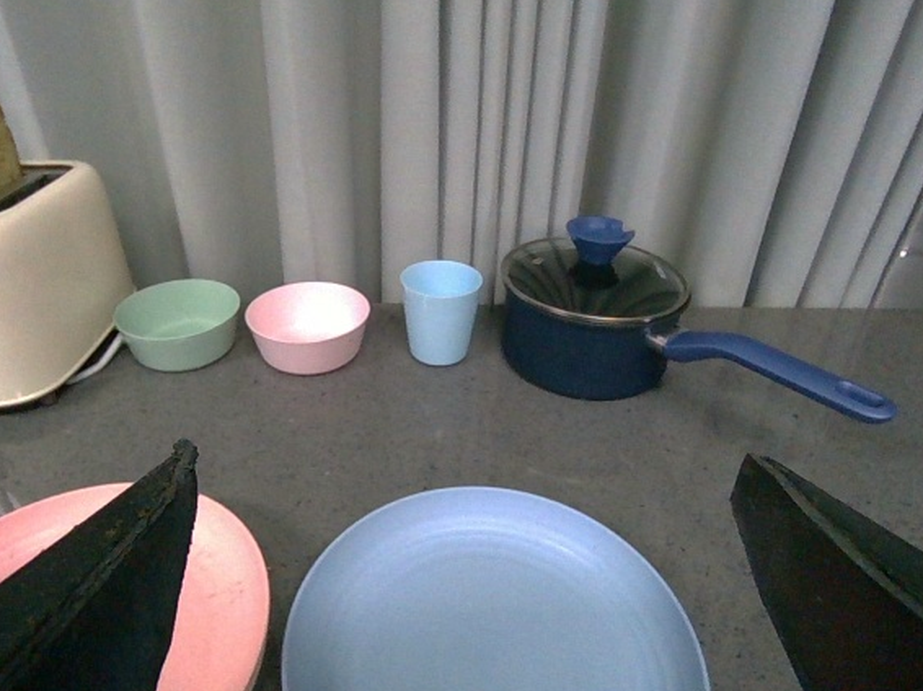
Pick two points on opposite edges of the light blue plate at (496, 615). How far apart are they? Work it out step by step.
True span ≈ 21.3 cm
Edge pixels: (295, 598), (675, 598)
Span in pixels = 675 − 295 = 380 px
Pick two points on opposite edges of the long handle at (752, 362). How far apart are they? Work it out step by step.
True span ≈ 17.2 cm
Edge pixels: (659, 332), (893, 407)
Span in pixels = √((893 − 659)² + (407 − 332)²) = 246 px
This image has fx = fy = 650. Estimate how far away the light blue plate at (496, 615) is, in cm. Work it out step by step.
Distance from the camera = focal length × true span / span in pixels = 650 × 21.3 / 380 = 36.4 cm
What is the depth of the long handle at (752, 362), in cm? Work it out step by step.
Distance from the camera = focal length × true span / span in pixels = 650 × 17.2 / 246 = 45.4 cm
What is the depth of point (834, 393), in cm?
42.6
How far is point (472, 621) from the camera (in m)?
0.378
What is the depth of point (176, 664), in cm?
34.9
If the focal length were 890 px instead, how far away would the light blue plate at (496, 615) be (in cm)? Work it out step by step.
Distance from the camera = focal length × true span / span in pixels = 890 × 21.3 / 380 = 49.9 cm
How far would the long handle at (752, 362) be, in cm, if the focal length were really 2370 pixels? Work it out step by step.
Distance from the camera = focal length × true span / span in pixels = 2370 × 17.2 / 246 = 165.7 cm
